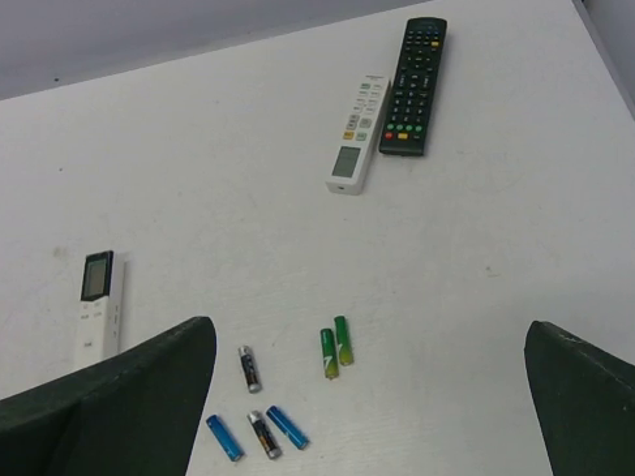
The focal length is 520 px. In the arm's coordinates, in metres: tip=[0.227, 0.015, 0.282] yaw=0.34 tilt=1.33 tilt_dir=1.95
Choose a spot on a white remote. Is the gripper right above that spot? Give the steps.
White remote: at (359, 141)
Where the gripper would land: (427, 451)
Gap right in the picture: about -0.057 m
Gap up in the picture: about 0.301 m
Picture right, in the arm's axes = (cos(yaw), sin(yaw)) = (cos(0.34), sin(0.34)) = (0.943, 0.333)
Picture up, in the arm's axes = (-sin(yaw), cos(yaw)) = (-0.333, 0.943)
Move = gap right * picture right + gap up * picture up = -0.057 * (0.943, 0.333) + 0.301 * (-0.333, 0.943) = (-0.154, 0.265) m
Goal = tip + move = (0.227, 0.015) + (-0.154, 0.265) = (0.073, 0.280) m
Length of the move = sqrt((-0.154)^2 + 0.265^2) = 0.306 m
Lined up (within 0.02 m)? 0.306 >= 0.02, so no
